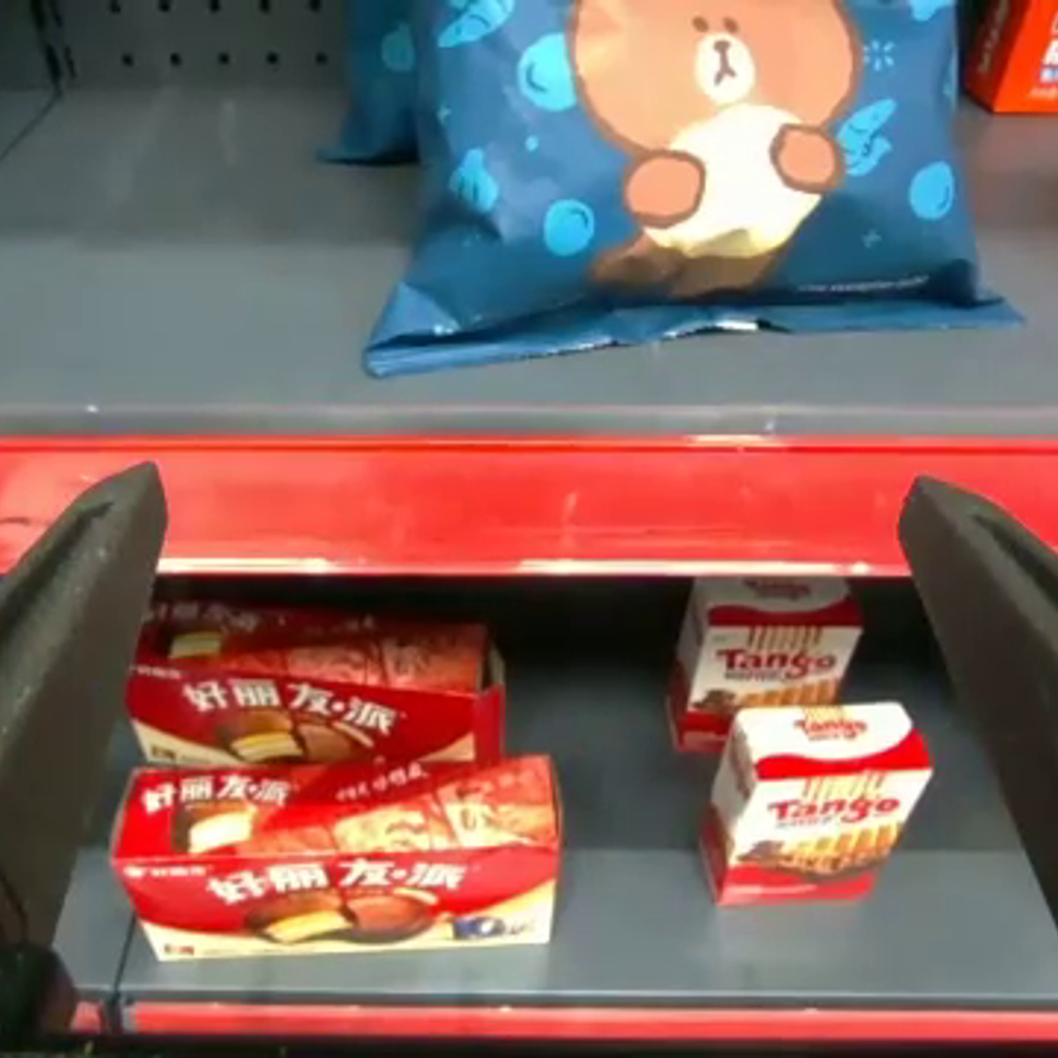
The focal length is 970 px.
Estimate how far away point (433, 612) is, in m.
0.689
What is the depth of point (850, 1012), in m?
0.549
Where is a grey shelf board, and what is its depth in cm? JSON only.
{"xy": [139, 295], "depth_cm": 33.8}
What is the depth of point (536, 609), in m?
0.753
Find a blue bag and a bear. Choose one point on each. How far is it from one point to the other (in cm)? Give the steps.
Blue bag: at (689, 151), depth ≈ 28.8 cm
Bear: at (715, 77), depth ≈ 28.6 cm
Gap across the image ≈ 2.2 cm
Depth gap = 28.8 − 28.6 = 0.2 cm
Distance = √(gap across the image² + depth gap²) = √(2.2² + 0.2²) = 2.2 cm
